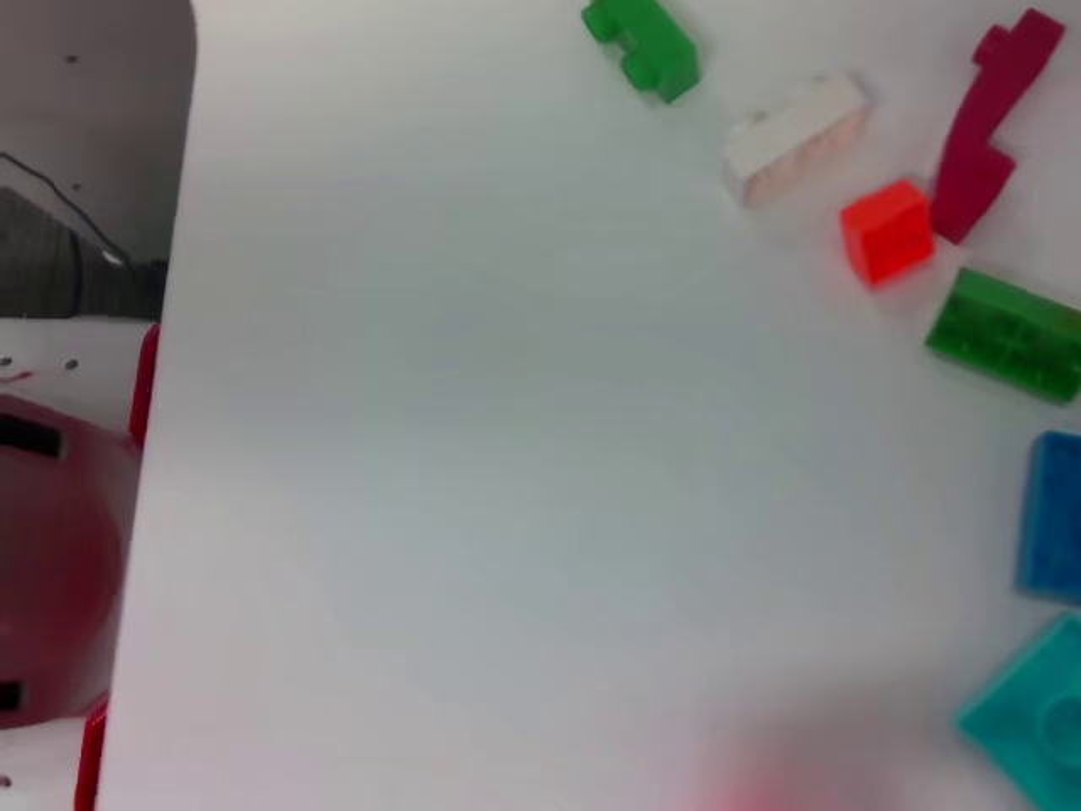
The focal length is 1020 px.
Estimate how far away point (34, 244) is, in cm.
114.5
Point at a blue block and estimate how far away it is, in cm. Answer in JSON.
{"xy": [1049, 565], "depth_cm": 20.1}
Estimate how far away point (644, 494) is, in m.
0.225
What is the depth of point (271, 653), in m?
0.230
